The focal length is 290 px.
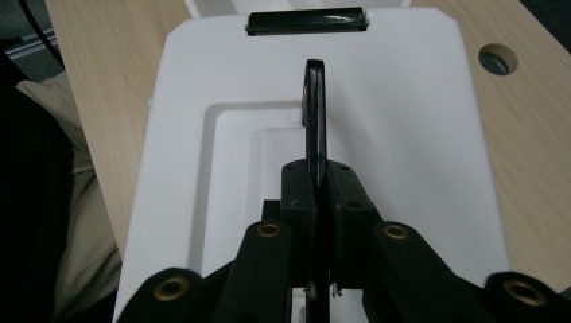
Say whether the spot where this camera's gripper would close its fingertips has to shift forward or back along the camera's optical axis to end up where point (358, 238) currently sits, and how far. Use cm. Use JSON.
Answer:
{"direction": "back", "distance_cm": 3.8}

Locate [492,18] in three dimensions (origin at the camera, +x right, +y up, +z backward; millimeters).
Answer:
(287, 198, -402)

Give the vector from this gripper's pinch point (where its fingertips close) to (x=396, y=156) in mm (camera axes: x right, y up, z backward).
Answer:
(51, 9, -45)

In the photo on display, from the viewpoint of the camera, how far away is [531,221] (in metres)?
0.318

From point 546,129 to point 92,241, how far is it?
0.602 meters

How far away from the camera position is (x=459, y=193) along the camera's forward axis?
13.9cm

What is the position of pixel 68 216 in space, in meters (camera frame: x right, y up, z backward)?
(-0.306, -0.077, -0.410)

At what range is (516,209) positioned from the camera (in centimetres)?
32.2

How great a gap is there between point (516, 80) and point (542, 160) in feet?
0.357

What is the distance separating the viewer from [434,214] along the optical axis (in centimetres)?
13.6

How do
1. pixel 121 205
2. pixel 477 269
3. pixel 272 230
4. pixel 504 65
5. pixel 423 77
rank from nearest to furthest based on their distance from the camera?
pixel 272 230, pixel 477 269, pixel 423 77, pixel 121 205, pixel 504 65

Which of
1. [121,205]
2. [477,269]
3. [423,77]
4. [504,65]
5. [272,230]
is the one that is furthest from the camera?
[504,65]

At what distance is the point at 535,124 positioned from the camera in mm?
352

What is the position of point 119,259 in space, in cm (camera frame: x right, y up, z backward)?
(-23.8, -14.0, -41.7)

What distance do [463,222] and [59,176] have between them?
486 mm

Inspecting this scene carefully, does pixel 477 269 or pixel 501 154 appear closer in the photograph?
pixel 477 269

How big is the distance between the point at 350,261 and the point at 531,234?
34.8cm

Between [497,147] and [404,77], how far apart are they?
0.837ft

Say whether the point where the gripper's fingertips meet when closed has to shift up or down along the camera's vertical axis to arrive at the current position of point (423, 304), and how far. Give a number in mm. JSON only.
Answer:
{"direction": "down", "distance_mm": 18}

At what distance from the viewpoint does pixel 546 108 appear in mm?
358

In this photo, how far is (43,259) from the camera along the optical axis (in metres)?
0.372

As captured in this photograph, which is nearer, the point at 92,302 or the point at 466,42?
the point at 466,42

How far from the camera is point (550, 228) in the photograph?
1.035ft

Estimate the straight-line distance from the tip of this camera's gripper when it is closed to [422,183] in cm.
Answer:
6.8

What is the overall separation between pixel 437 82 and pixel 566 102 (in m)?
0.324

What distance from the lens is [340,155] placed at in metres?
0.159

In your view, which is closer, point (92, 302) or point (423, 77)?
point (423, 77)
